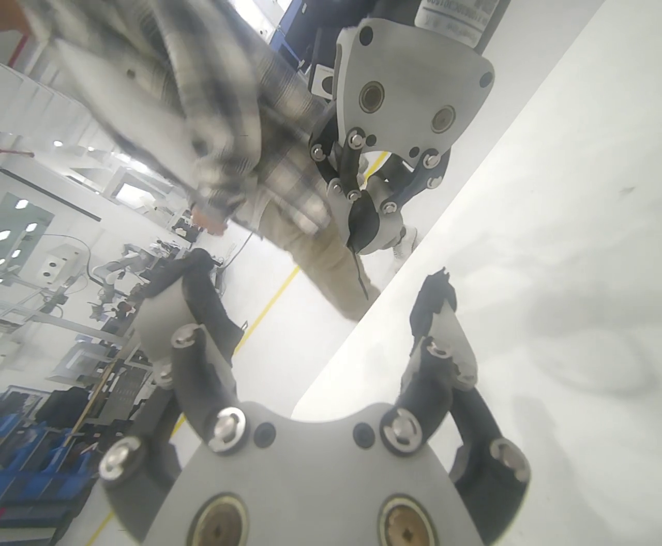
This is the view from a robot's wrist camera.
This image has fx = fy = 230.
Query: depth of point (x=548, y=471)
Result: Seen from the camera, point (x=548, y=471) lies at a depth of 18.5 centimeters.
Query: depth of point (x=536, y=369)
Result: Seen from the camera, point (x=536, y=369) lies at a depth of 21.9 centimeters.
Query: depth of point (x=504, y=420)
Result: Seen from the camera, point (x=504, y=420) lies at a depth of 21.8 centimeters.
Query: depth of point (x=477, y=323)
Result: Seen from the camera, point (x=477, y=323) lies at a depth of 27.6 centimeters.
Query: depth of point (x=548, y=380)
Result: Seen from the camera, point (x=548, y=380) lies at a depth of 21.0 centimeters.
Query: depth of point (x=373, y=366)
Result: Seen from the camera, point (x=373, y=366) lies at a depth of 34.7 centimeters.
